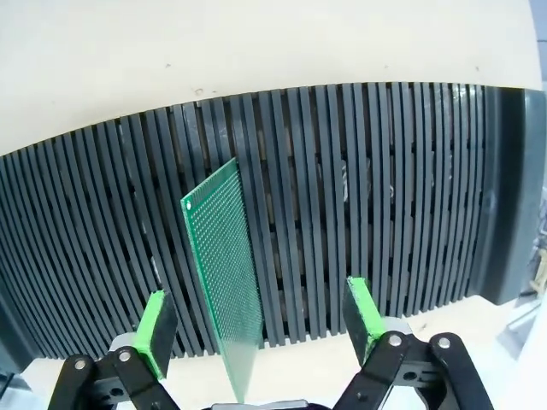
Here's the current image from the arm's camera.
- distance from pixel (306, 88) to the long black ribbed rack at (385, 197) (cm): 8.3
- pixel (509, 202) to pixel (437, 243) straight line (cm): 6.9
- camera range to pixel (423, 292) (cm): 22.3
- greater camera distance (pixel (306, 88), the long black ribbed rack at (385, 197)): long black ribbed rack at (385, 197)
- pixel (220, 14) compared to pixel (509, 202), nearer: pixel (220, 14)
- sensor-to-pixel (529, 167) distance (cm): 16.8
